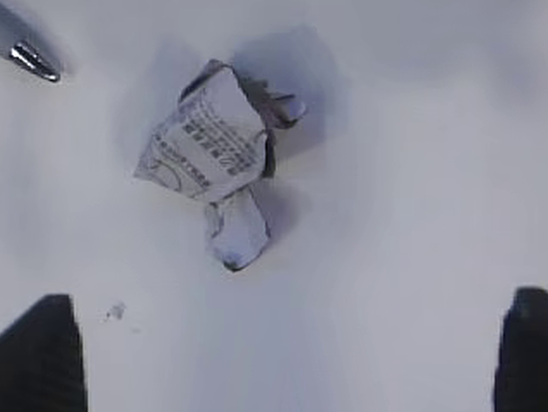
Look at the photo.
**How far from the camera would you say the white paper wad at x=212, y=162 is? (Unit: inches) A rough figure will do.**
The white paper wad at x=212, y=162 appears at a camera distance of 10 in.

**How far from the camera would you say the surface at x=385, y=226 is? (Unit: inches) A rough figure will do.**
The surface at x=385, y=226 appears at a camera distance of 11 in.

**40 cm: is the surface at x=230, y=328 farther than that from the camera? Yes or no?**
No

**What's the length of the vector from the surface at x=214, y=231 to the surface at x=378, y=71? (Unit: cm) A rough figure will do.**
Taking depth into account, the surface at x=214, y=231 and the surface at x=378, y=71 are 8 cm apart.

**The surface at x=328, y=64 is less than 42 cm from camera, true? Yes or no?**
Yes

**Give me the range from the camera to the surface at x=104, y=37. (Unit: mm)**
The surface at x=104, y=37 sits 276 mm from the camera.

